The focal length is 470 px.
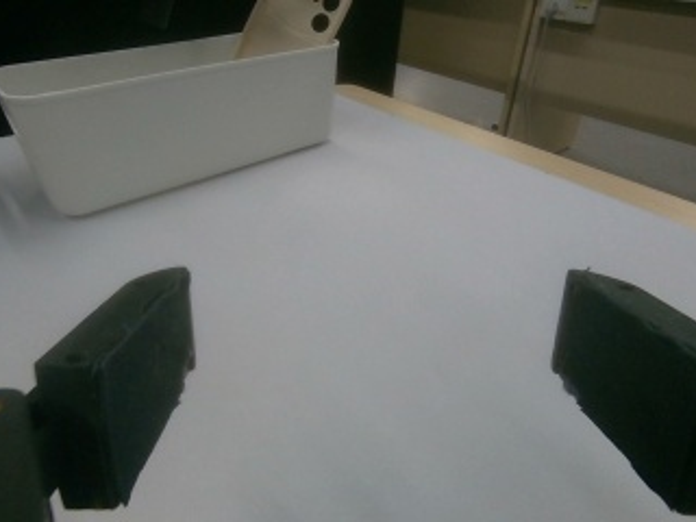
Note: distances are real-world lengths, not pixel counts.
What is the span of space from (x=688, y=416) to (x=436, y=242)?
0.27 meters

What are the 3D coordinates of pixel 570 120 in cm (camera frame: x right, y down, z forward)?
(93.5, -59.0, 201.5)

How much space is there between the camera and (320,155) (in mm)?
456

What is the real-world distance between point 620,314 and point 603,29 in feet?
5.45

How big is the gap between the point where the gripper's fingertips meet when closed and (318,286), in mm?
188

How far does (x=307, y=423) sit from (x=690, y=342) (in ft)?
0.57

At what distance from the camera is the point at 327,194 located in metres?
0.39

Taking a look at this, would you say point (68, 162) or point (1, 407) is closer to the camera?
point (1, 407)

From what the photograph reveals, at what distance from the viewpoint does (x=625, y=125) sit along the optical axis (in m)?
1.50

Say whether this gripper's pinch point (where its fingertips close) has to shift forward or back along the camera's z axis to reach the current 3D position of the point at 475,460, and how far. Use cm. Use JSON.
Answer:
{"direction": "forward", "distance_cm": 9.4}

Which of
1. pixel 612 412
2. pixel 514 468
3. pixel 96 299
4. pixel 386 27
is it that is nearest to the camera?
pixel 612 412

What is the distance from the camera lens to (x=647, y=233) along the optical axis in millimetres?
360

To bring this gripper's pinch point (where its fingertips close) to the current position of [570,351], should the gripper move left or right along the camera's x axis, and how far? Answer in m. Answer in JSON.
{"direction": "right", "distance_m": 0.041}

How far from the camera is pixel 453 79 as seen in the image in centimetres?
186.6

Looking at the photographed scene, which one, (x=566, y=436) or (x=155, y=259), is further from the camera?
(x=155, y=259)

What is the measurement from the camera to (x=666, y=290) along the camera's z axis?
304 millimetres

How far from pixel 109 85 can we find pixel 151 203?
0.09 m

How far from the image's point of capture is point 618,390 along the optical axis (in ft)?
0.28

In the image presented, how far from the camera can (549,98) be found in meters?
1.62

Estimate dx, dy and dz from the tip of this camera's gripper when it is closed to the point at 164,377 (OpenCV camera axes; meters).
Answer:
(-0.036, 0.014, -0.032)

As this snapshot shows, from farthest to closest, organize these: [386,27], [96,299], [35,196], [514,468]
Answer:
[386,27]
[35,196]
[96,299]
[514,468]

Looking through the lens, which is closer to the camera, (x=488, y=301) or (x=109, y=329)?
(x=109, y=329)

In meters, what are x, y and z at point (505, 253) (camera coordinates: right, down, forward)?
(0.110, -0.005, 0.335)

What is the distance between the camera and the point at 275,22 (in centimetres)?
46.0

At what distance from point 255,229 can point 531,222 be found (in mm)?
210

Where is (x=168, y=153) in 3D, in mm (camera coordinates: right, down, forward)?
(-142, -85, 368)

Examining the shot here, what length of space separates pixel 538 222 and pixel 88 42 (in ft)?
2.42
